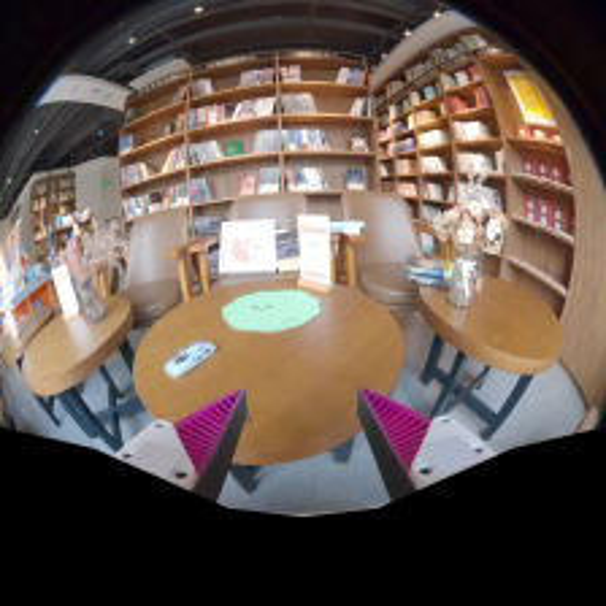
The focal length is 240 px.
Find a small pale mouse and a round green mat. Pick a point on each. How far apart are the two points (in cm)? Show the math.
Small pale mouse: pixel (190, 355), depth ≈ 40.4 cm
Round green mat: pixel (271, 312), depth ≈ 58.2 cm
Difference in the image plane ≈ 15.5 cm
Depth difference = 58.2 - 40.4 = 17.8 cm
Distance = √(difference in the image plane² + depth difference²) = √(15.5² + 17.8²) = 23.6 cm
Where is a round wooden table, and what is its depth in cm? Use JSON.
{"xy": [298, 374], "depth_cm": 38.5}
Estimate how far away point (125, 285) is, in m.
1.169
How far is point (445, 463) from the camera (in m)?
0.061
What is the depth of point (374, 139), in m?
1.761
